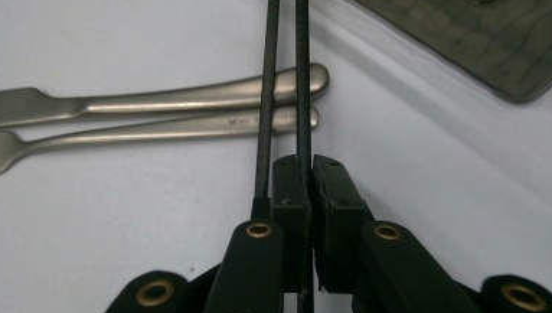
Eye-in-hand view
The straight-line distance between the knife near (x=149, y=100) and the point at (x=258, y=238) is 99mm.
The straight-line distance between the point at (x=149, y=0) and the point at (x=509, y=140) is 188mm.
The straight-line distance between the point at (x=376, y=43) and the point at (x=356, y=75) is 22mm.
The straight-line distance between the point at (x=20, y=3) and the point at (x=3, y=192) is 117mm.
In camera coordinates, the point at (x=258, y=238) has a depth of 68mm.
